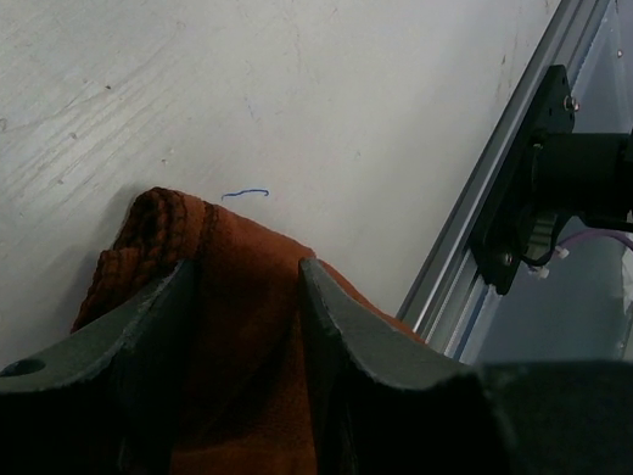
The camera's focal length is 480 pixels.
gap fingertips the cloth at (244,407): 2 in
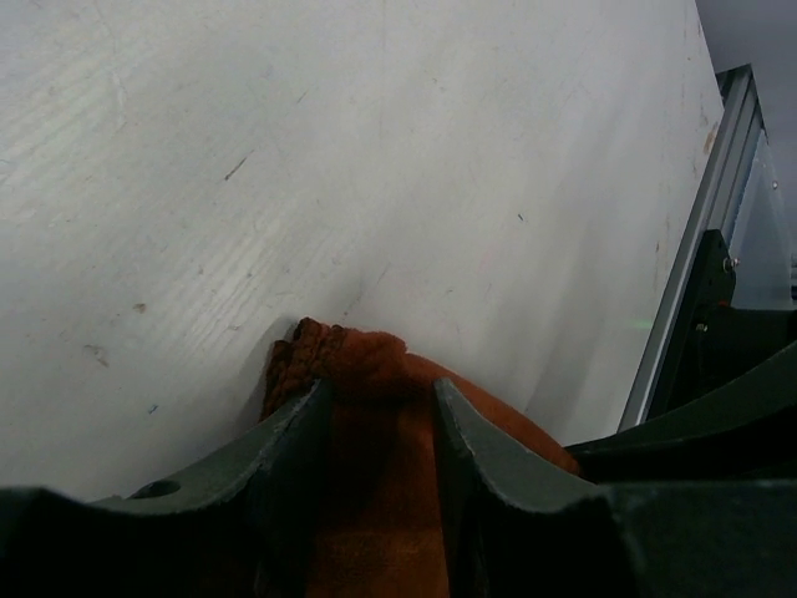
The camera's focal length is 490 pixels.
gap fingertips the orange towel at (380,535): 2 in
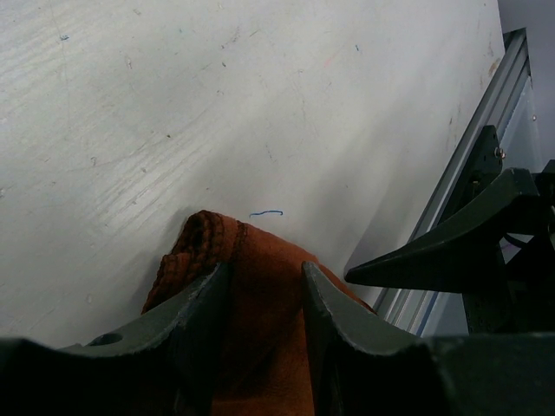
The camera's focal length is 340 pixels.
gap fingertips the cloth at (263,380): 2 in
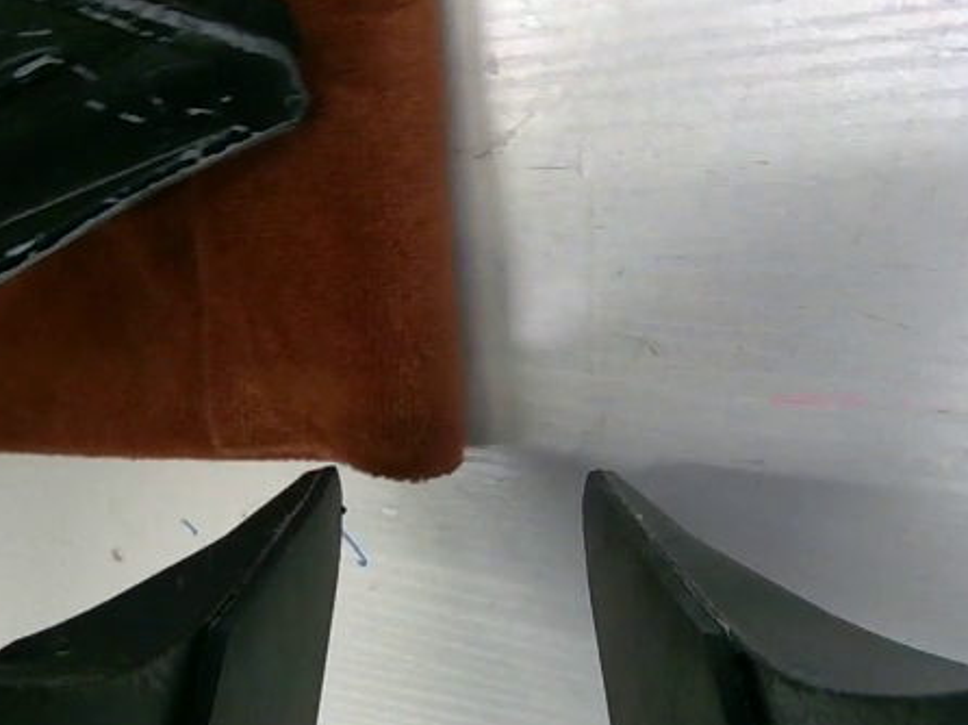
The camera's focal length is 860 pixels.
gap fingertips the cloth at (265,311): 2 in
